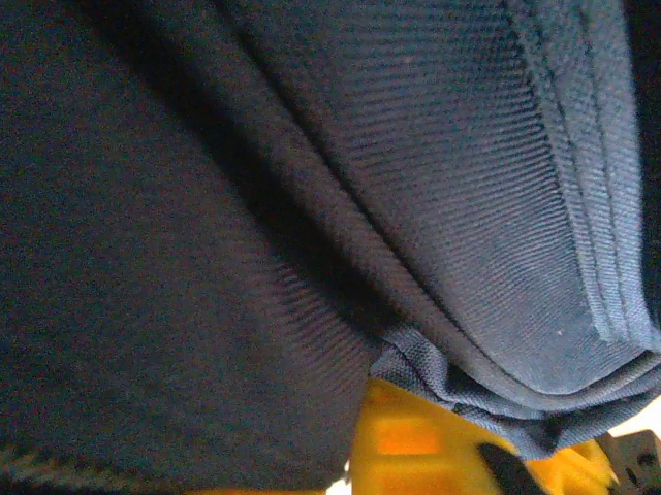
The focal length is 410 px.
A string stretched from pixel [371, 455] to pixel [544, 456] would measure 10.7 cm.
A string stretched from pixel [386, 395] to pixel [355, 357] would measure 1.1 cm.
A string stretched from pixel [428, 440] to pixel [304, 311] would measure 3.0 cm.
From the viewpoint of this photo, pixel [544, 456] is 13.5 cm away.
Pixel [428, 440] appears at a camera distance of 6.8 cm.
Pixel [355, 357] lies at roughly 7.7 cm from the camera.
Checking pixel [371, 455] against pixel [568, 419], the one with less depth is pixel [371, 455].
